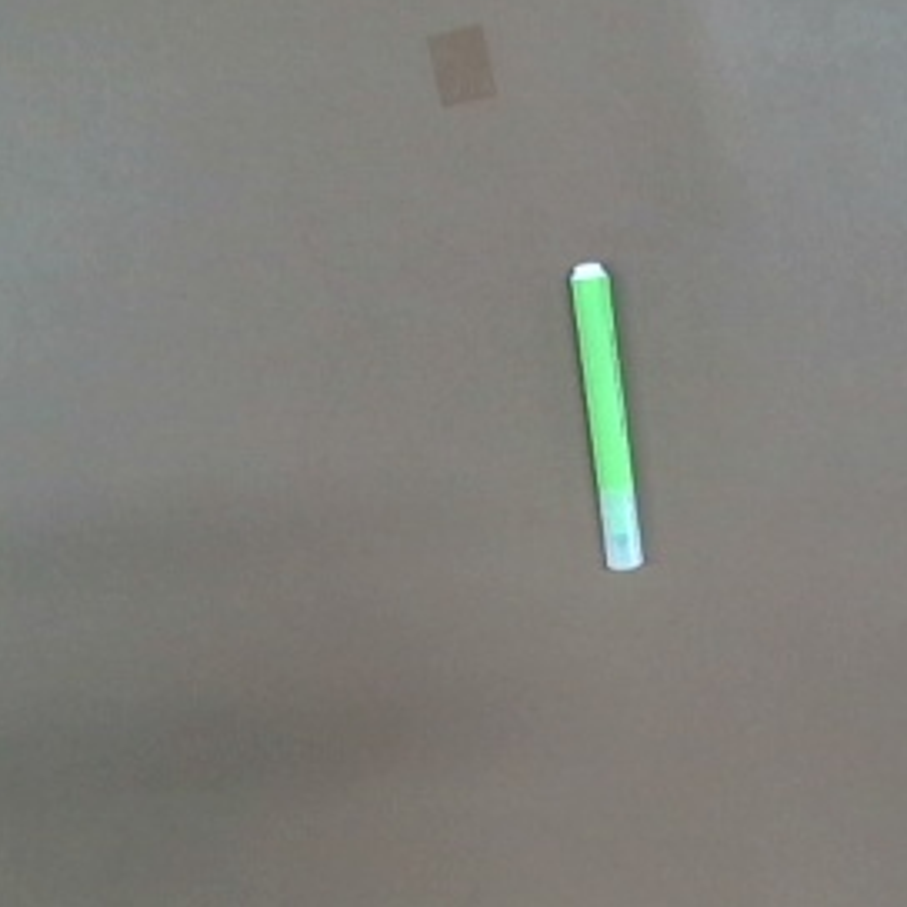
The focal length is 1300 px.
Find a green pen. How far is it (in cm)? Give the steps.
Location: (595, 285)
Edges: (588, 264), (626, 568)
Span in pixels = sqrt((626 - 588)^2 + (568 - 264)^2) = 306 px
Actual span ≈ 13.4 cm
Distance = focal length * actual span / span in pixels = 1300 * 13.4 / 306 = 56.9 cm
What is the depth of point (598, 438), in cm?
56.2
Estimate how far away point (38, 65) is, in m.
0.542
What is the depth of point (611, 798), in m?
0.594
